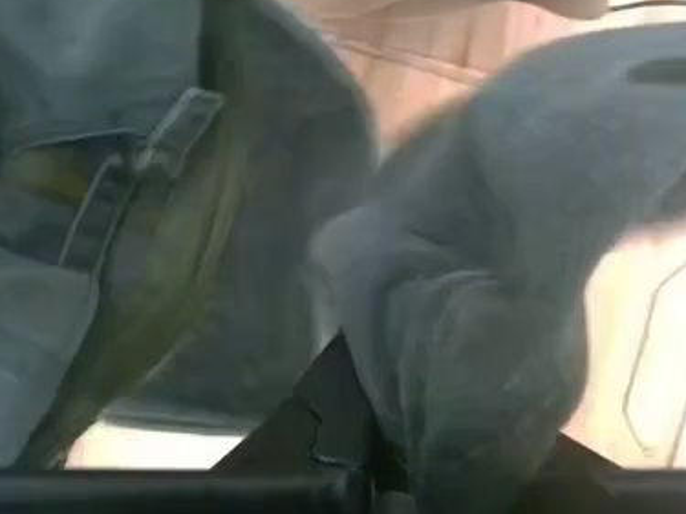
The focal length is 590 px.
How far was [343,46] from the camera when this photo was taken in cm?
33.8

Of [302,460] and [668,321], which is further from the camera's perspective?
[668,321]

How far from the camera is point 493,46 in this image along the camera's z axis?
337mm

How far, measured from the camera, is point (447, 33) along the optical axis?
338mm

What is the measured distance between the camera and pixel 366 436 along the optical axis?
0.221ft

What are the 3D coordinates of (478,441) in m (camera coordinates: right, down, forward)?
(0.015, 0.020, 0.065)

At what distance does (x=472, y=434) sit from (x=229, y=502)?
1.50 inches

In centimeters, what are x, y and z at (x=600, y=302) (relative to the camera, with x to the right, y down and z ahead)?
(13.7, 2.4, 32.0)

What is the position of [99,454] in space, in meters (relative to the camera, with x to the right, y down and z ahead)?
(-0.132, 0.107, 0.317)

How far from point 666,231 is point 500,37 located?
0.141 metres

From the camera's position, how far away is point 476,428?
0.219 ft

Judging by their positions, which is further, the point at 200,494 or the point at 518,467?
the point at 518,467

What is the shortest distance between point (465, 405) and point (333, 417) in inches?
0.62

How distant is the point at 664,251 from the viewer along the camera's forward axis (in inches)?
12.67

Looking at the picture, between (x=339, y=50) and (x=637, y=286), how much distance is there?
0.685 feet

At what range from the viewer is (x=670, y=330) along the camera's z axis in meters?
0.317

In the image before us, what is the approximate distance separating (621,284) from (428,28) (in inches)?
6.98

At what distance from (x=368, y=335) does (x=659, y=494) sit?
5.1cm

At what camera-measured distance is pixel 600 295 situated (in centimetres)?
32.0

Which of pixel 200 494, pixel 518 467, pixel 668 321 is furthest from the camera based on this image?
pixel 668 321

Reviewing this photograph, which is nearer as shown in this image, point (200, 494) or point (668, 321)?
point (200, 494)

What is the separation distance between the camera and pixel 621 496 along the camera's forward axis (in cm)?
3.7

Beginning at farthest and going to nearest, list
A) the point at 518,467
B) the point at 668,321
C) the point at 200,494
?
the point at 668,321, the point at 518,467, the point at 200,494
